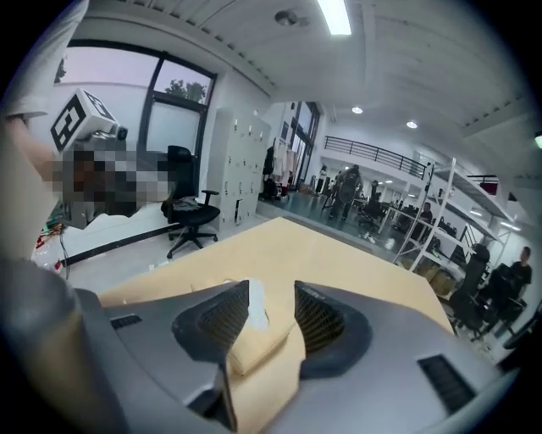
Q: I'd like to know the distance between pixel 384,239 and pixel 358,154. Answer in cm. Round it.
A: 318 centimeters or so.
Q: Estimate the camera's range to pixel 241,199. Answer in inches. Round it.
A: Estimated at 81 inches.
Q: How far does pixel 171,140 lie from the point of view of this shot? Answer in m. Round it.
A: It's roughly 1.37 meters from the lens.
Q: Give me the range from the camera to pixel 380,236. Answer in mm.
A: 2334 millimeters.
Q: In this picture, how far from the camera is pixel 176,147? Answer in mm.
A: Approximately 1063 millimeters.
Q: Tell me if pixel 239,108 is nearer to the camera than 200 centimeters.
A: yes
